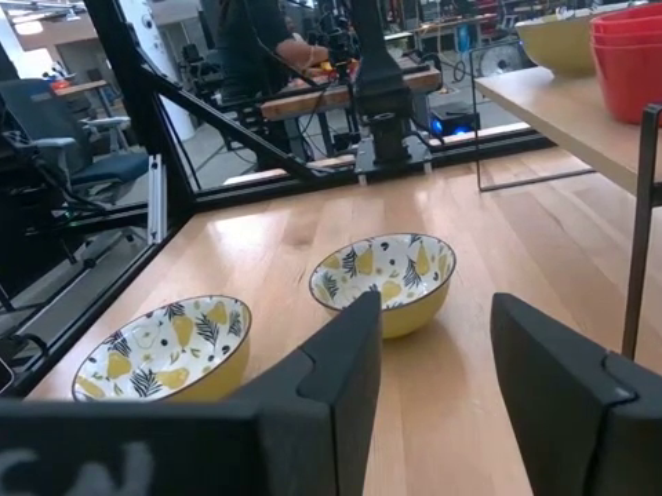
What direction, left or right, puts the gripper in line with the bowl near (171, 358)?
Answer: left
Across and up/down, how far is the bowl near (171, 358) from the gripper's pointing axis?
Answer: left: 7.6 in; down: 6.1 in
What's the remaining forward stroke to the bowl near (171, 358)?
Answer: 8.4 in
